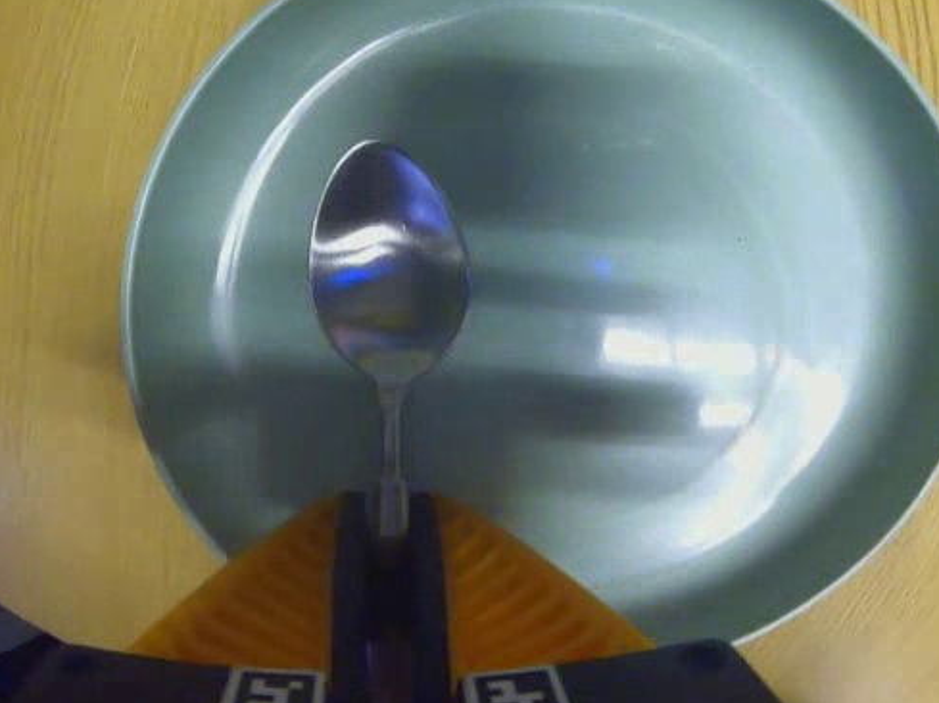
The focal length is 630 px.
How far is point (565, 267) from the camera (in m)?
0.152
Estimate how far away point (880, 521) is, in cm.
10.5
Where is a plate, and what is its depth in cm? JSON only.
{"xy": [692, 402], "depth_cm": 14.3}
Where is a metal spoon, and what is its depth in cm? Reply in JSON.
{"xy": [392, 290], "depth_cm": 14.9}
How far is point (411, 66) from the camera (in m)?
0.156
